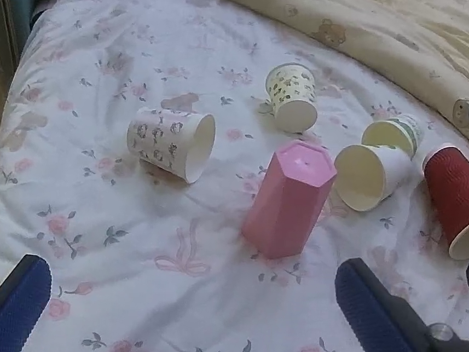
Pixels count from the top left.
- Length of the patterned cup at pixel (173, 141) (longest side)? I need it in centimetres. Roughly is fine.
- 9 cm
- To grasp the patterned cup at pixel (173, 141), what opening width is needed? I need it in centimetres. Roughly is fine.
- 6 cm
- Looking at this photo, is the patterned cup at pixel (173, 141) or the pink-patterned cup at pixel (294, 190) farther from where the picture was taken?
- the patterned cup
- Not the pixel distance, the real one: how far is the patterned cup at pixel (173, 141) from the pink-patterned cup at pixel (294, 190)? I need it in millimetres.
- 122 mm
